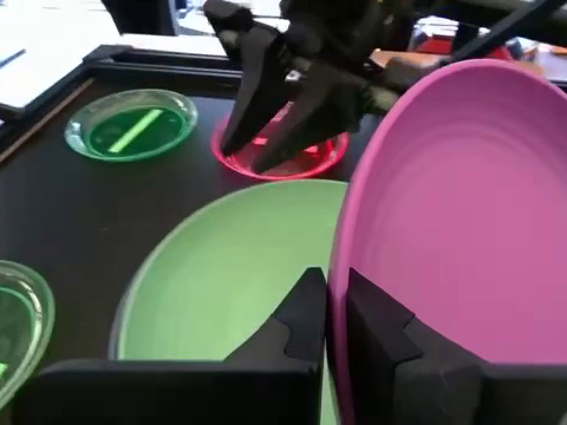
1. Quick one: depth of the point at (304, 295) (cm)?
The camera is 8.4cm from the point at (304, 295).
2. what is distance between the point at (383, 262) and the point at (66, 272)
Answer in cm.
That's roughly 31.3cm.
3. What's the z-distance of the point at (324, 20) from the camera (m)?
Close to 0.250m.
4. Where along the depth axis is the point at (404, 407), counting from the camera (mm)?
About 55mm.
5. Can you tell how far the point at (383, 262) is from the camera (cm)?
Around 11.7cm.
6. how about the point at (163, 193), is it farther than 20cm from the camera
yes
